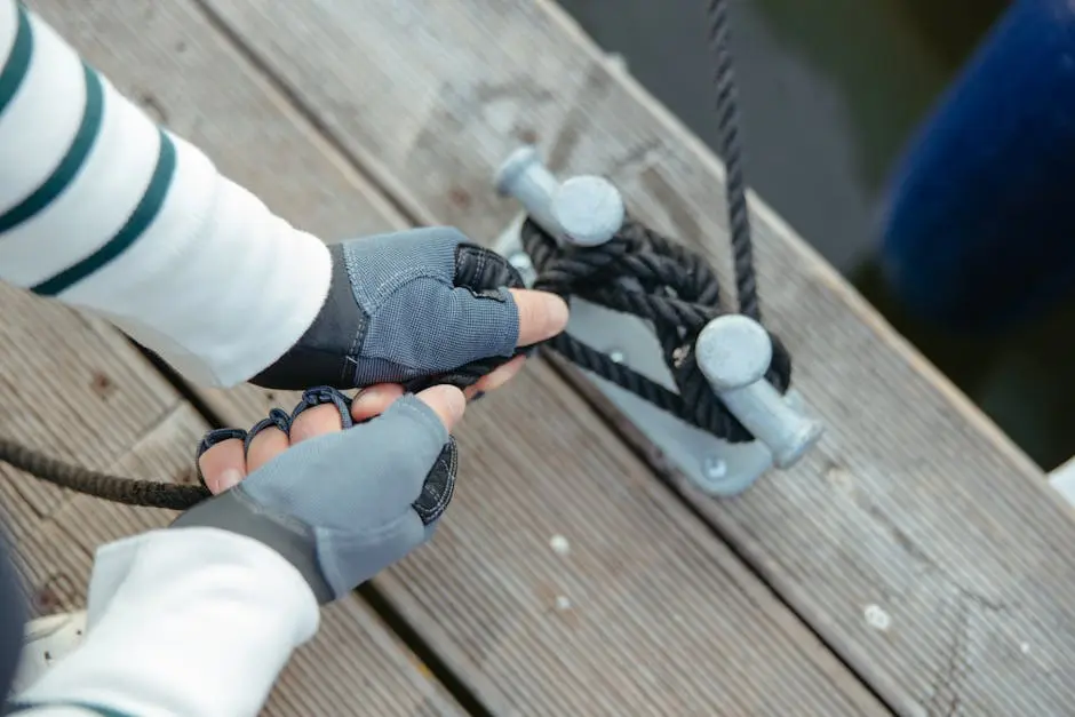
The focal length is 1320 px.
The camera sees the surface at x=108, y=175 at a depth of 0.573 meters.
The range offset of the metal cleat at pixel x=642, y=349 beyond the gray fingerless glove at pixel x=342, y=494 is 0.168 meters.
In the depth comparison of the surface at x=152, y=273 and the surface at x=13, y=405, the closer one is the surface at x=152, y=273.
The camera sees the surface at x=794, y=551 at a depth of 0.748 meters.
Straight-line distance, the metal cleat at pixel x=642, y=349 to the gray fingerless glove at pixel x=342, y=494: 0.234 meters.
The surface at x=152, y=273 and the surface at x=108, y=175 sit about 0.047 meters from each other.
